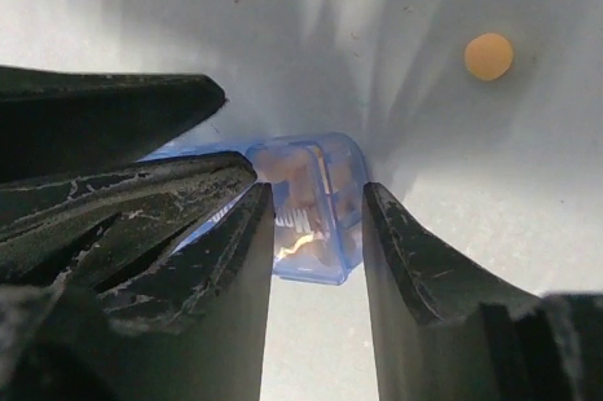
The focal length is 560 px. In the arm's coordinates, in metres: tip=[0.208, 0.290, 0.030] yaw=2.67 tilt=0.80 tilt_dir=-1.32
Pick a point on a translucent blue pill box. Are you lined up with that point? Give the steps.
Translucent blue pill box: pixel (309, 166)
Going straight down, the gripper lands at: (337, 182)
Error right in the image ≈ -0.009 m
Error up in the image ≈ 0.004 m
Image right, in the arm's axes = (cos(yaw), sin(yaw)) = (cos(2.67), sin(2.67)) = (-0.891, 0.454)
Image up, in the arm's axes = (-sin(yaw), cos(yaw)) = (-0.454, -0.891)
Move = error right * image right + error up * image up = -0.009 * (-0.891, 0.454) + 0.004 * (-0.454, -0.891) = (0.006, -0.008) m
Target = tip + move = (0.208, 0.290) + (0.006, -0.008) = (0.214, 0.282) m
Length of the move = sqrt(0.006^2 + (-0.008)^2) = 0.010 m
Lined up (within 0.02 m)? 0.010 < 0.02, so yes
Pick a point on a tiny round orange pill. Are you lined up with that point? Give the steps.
Tiny round orange pill: pixel (488, 51)
Going straight down, the gripper lands at: (337, 182)
Error right in the image ≈ 0.039 m
Error up in the image ≈ 0.041 m
Image right, in the arm's axes = (cos(yaw), sin(yaw)) = (cos(2.67), sin(2.67)) = (-0.891, 0.454)
Image up, in the arm's axes = (-sin(yaw), cos(yaw)) = (-0.454, -0.891)
Move = error right * image right + error up * image up = 0.039 * (-0.891, 0.454) + 0.041 * (-0.454, -0.891) = (-0.053, -0.019) m
Target = tip + move = (0.208, 0.290) + (-0.053, -0.019) = (0.155, 0.271) m
Length of the move = sqrt((-0.053)^2 + (-0.019)^2) = 0.056 m
Lined up (within 0.02 m)? 0.056 >= 0.02, so no
